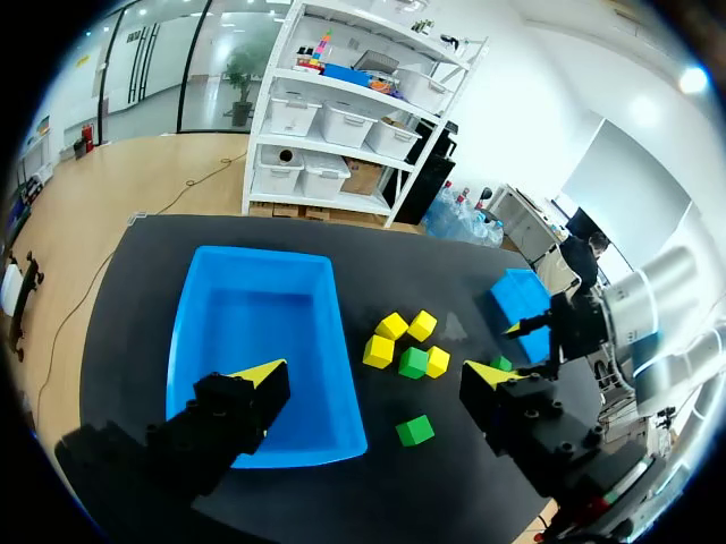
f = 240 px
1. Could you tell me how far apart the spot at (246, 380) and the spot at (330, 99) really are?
Approximately 74.4 inches.
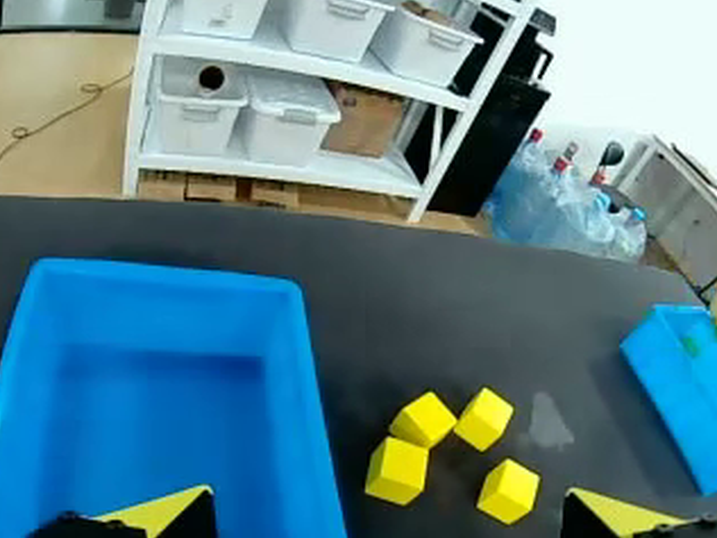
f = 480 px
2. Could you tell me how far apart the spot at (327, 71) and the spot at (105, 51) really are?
Approximately 66.1 inches.
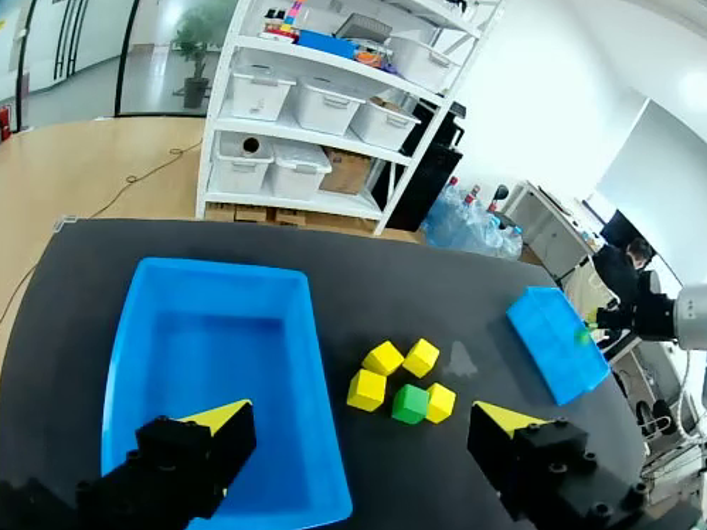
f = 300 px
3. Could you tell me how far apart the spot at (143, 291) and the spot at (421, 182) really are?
Approximately 72.5 inches.
